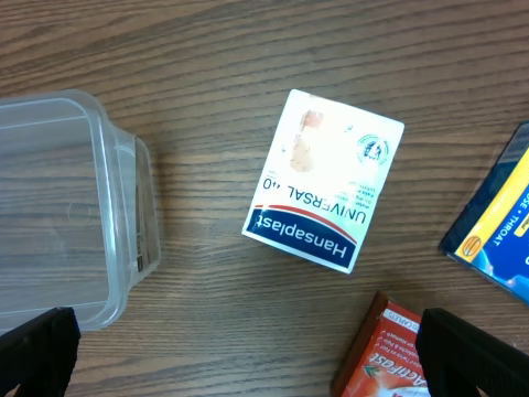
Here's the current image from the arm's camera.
Along the approach direction, how far must the gripper still advance to reach the box at pixel (524, 233) in meters? Digits only.
Answer:
0.132
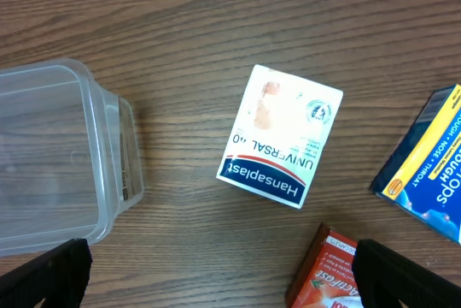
Along the approach direction, how far must the gripper still advance to reach the box at pixel (434, 180) in meters? Digits only.
Answer:
0.132
